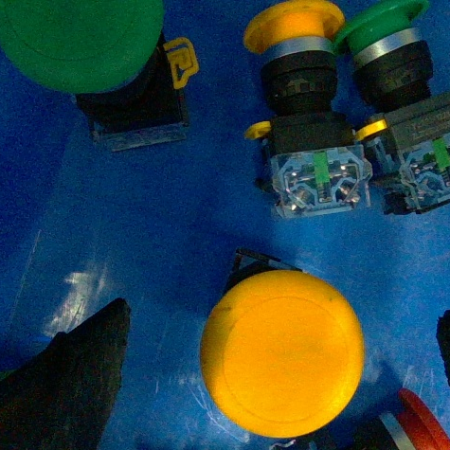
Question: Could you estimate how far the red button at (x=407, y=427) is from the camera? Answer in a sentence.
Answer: That's 139 mm.

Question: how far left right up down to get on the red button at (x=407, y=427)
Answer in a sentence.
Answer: That's 52 mm right and 64 mm down.

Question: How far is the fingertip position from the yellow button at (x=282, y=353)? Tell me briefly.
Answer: Approximately 21 mm.

